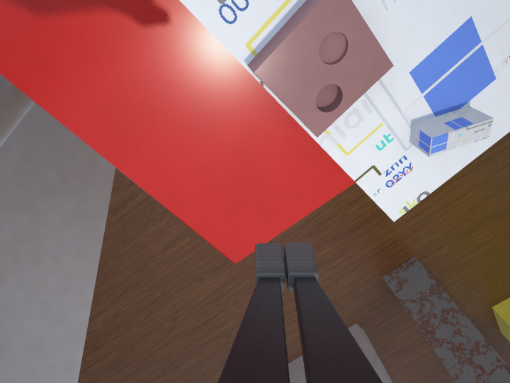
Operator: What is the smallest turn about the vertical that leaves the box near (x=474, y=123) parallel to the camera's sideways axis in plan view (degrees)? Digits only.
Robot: 12
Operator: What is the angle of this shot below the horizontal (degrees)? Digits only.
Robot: 52
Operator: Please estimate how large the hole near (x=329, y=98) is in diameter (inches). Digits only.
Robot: 1.0
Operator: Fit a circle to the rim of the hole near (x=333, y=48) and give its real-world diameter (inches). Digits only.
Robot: 1.0
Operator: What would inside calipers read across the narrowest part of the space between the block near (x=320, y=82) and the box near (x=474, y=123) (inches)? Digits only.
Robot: 3.5
